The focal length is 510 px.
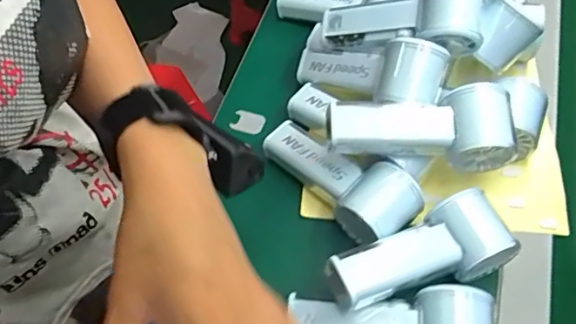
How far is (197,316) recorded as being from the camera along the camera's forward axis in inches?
8.68

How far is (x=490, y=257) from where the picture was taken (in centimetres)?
39.6

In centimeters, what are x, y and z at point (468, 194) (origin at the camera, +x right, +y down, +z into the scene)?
(14.9, 2.7, 41.6)

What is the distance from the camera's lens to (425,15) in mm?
463

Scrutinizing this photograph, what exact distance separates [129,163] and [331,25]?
1.060ft

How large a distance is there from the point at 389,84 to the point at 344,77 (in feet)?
0.183

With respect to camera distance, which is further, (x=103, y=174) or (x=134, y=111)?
(x=103, y=174)

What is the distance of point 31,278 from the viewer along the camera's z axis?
1.352ft

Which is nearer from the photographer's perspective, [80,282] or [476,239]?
[476,239]

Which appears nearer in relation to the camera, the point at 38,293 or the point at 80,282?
the point at 38,293

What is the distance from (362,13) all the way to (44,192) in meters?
0.329

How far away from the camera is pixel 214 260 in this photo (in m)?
0.234

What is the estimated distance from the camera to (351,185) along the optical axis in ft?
1.442

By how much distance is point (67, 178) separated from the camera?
415 millimetres

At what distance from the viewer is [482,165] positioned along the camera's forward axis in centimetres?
43.0

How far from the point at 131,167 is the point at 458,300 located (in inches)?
9.97

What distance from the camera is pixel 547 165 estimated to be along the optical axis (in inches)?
18.78

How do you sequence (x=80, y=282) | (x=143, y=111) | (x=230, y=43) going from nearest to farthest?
(x=143, y=111)
(x=80, y=282)
(x=230, y=43)

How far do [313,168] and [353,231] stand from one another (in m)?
0.066

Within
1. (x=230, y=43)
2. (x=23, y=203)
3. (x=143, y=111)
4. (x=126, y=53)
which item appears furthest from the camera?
(x=230, y=43)

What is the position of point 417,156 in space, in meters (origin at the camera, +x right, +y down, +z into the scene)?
(0.112, -0.005, 0.437)

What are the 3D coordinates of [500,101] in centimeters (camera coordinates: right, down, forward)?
(17.6, -5.0, 42.0)

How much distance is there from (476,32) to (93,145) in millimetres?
340
